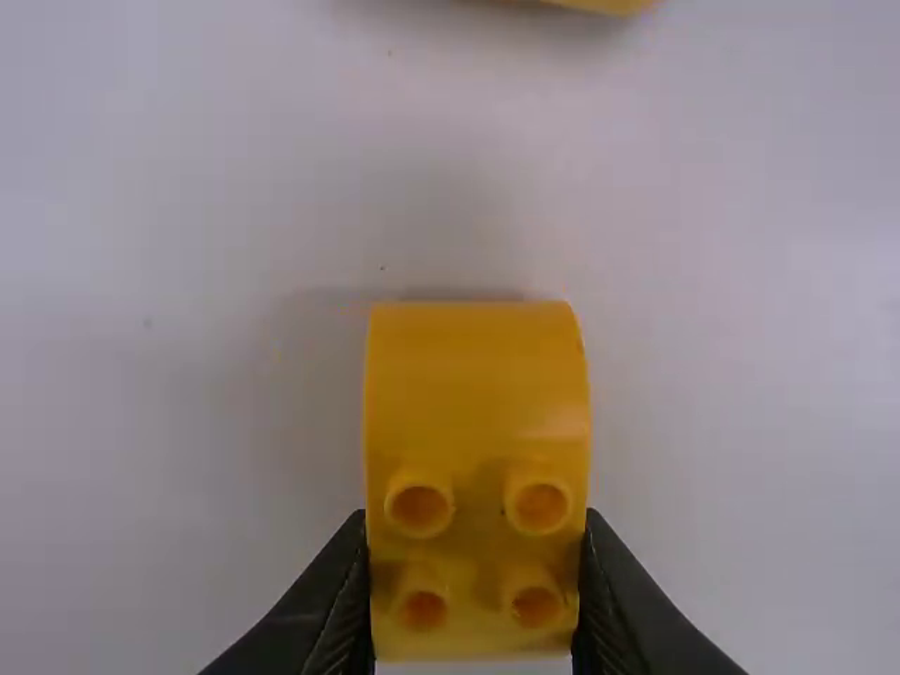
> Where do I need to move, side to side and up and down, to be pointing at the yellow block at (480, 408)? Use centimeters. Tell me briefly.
About 0.2 centimeters right and 3.2 centimeters up.
